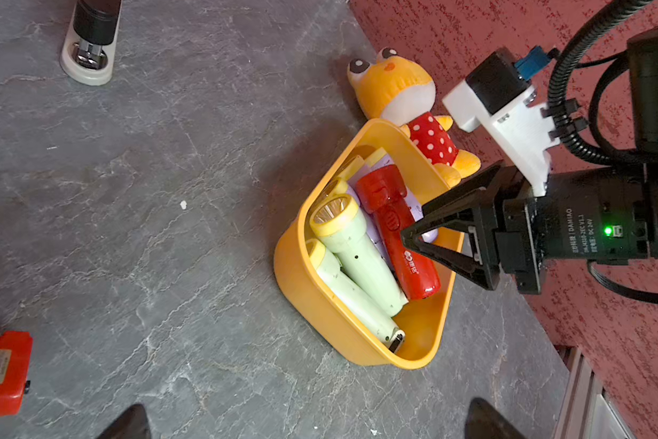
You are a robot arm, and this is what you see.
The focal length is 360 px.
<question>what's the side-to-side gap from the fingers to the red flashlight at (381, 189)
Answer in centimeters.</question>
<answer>right: 7.0</answer>
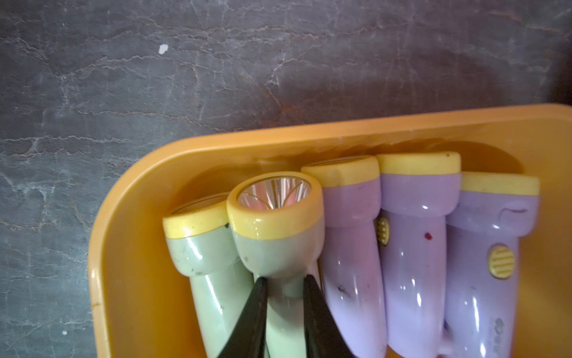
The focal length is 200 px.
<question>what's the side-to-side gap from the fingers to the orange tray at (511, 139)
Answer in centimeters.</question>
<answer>right: 12.7</answer>
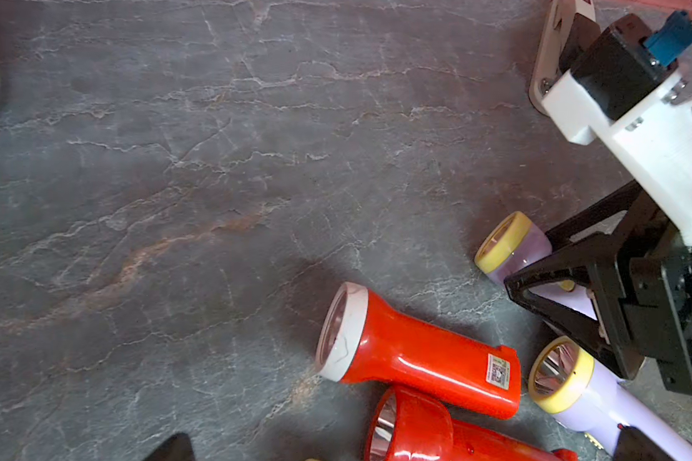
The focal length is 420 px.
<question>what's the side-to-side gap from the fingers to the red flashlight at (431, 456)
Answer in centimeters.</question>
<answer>right: 1.3</answer>
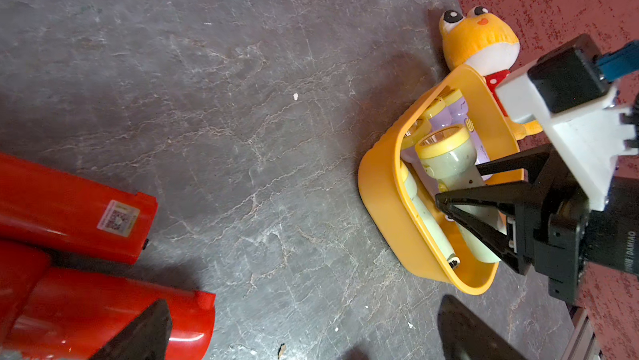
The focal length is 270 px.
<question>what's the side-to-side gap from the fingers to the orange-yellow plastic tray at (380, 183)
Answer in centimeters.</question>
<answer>right: 6.9</answer>
